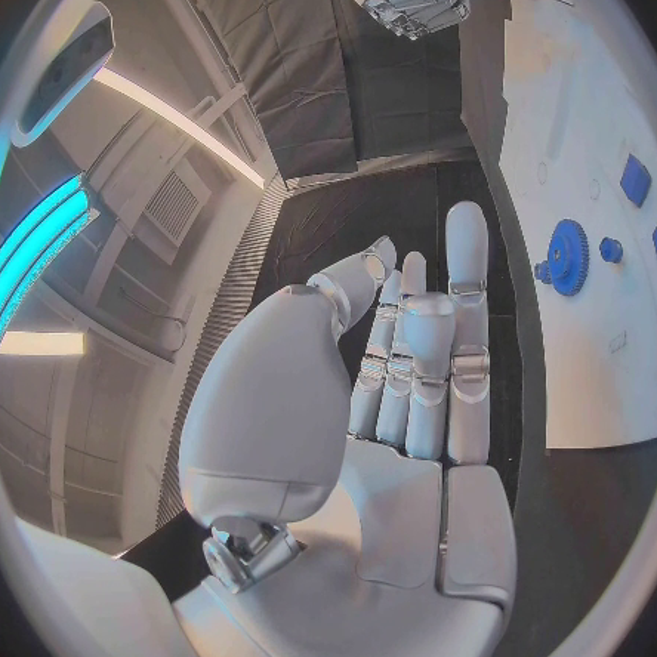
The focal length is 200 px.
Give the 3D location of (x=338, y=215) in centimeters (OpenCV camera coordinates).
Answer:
(5.0, -49.1, 102.1)

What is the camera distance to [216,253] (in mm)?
1473

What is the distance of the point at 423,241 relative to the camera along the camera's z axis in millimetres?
758

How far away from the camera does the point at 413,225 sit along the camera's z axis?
0.803 metres

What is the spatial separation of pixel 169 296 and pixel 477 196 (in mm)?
2212

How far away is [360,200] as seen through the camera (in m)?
0.991

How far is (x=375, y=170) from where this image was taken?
40.62 inches

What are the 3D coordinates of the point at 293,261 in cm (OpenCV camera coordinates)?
(-18.6, -28.7, 104.0)

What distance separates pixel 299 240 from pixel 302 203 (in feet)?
0.933

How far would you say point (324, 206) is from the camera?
1097 mm

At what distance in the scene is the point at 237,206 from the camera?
1.641 m

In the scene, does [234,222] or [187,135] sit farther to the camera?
[234,222]

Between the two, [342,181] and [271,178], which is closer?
[342,181]

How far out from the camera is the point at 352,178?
108.8 centimetres

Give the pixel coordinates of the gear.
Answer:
(567, 255)

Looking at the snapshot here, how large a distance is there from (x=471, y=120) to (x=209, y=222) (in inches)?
85.41

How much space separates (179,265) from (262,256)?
0.968 metres

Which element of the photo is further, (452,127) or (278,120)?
(278,120)
